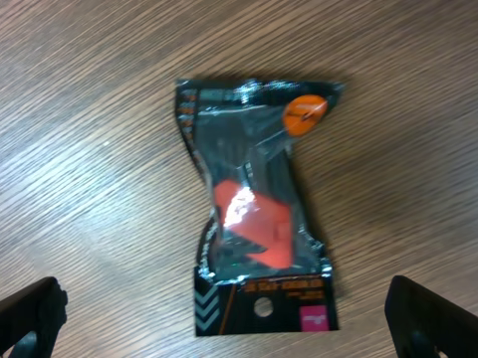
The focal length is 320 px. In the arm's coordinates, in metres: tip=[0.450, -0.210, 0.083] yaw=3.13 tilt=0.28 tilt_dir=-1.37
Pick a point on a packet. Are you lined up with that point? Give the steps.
Packet: at (263, 277)
Going straight down, the gripper lands at: (232, 220)
Gap right in the image: about 0.018 m
Gap up in the image: about -0.039 m
Image right, in the arm's axes = (cos(yaw), sin(yaw)) = (cos(3.13), sin(3.13)) = (-1.000, 0.012)
Image up, in the arm's axes = (-sin(yaw), cos(yaw)) = (-0.012, -1.000)
Move = gap right * image right + gap up * image up = 0.018 * (-1.000, 0.012) + (-0.039) * (-0.012, -1.000) = (-0.018, 0.039) m
Goal = tip + move = (0.450, -0.210) + (-0.018, 0.039) = (0.432, -0.171) m
Distance to move = sqrt((-0.018)^2 + 0.039^2) = 0.043 m
Lined up (within 0.02 m)? 0.043 >= 0.02, so no
